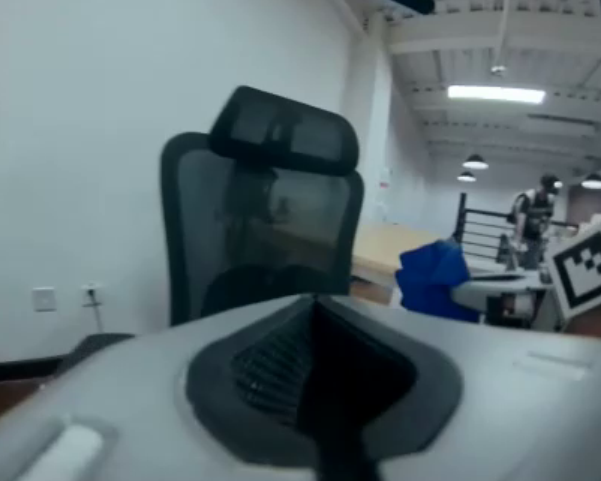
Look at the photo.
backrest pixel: (258, 212)
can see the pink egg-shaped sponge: N
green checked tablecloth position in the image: not visible
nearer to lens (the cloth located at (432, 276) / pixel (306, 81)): the cloth located at (432, 276)
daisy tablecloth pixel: not in this picture
